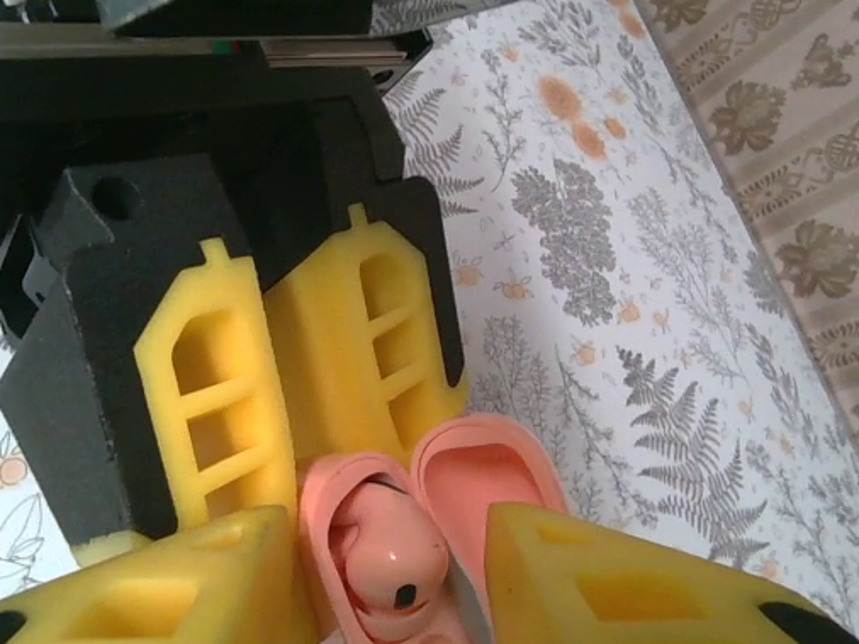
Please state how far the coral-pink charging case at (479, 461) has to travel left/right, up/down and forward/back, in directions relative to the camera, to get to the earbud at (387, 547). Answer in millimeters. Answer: Left by 14 mm, down by 10 mm, back by 10 mm.
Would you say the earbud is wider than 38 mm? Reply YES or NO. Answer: NO.
